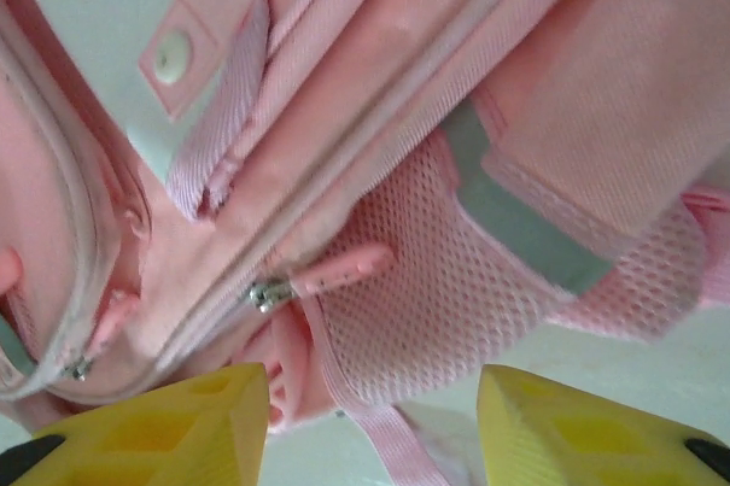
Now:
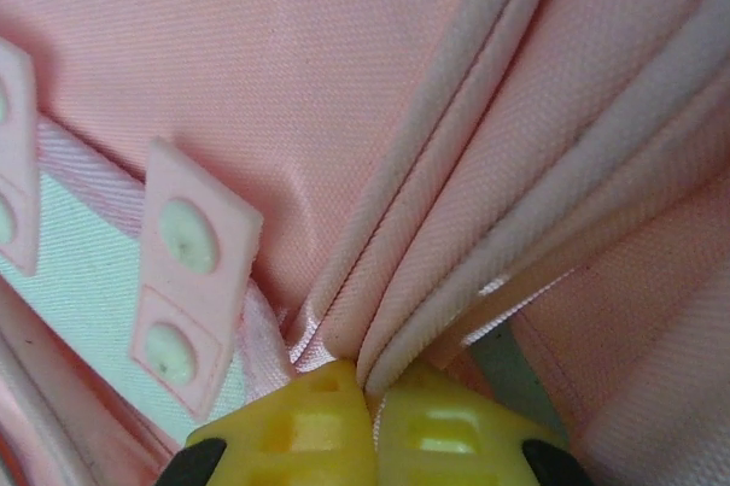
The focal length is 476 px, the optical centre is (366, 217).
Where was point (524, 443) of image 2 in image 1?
on the gripper
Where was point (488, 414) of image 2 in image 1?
on the gripper
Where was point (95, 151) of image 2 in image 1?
out of view
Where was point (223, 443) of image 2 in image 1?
on the gripper
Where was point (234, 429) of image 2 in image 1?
on the gripper
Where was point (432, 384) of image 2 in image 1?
on the gripper
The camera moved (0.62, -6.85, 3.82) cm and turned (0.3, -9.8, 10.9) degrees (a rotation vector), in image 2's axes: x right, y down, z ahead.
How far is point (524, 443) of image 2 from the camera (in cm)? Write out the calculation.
Same point in image 1: it moves with the camera, so can't triangulate
Depth ≈ 6.3 cm
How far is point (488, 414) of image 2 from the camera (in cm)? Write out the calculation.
Same point in image 1: it moves with the camera, so can't triangulate
Depth ≈ 6.9 cm
